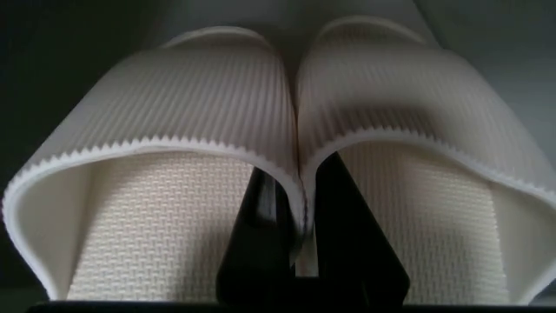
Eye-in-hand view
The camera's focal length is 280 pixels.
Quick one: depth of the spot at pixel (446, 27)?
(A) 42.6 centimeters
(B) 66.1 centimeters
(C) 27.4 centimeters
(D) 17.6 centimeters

C

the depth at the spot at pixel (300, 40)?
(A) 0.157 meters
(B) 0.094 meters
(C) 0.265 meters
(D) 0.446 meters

C

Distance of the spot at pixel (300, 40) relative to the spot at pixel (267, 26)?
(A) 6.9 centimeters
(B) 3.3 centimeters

B

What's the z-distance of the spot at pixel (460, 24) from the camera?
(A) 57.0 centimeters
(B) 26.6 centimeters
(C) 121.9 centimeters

B

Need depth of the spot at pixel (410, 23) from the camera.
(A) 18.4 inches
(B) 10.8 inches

B

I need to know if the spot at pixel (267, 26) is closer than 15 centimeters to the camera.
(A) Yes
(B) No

B

